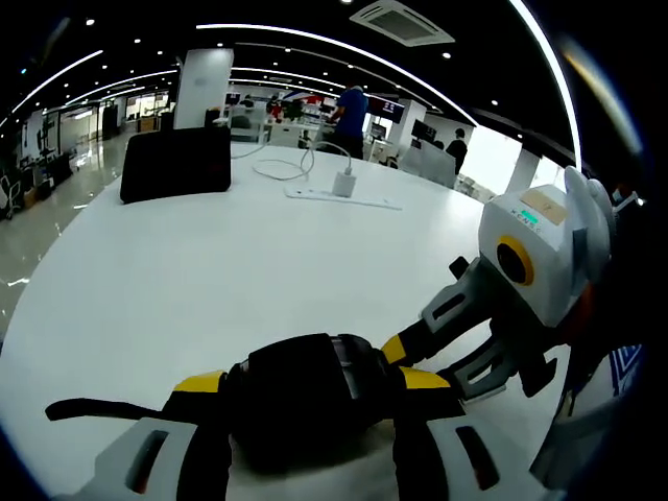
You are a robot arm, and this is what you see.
1. Which has the larger depth value, the spot at x=132, y=306 or the case at pixel x=303, y=401?
the spot at x=132, y=306
2. Which has the larger depth value, the spot at x=323, y=196 or the spot at x=321, y=297?
the spot at x=323, y=196
3. Which has the larger depth value, the spot at x=292, y=150 or the spot at x=499, y=170?
the spot at x=499, y=170
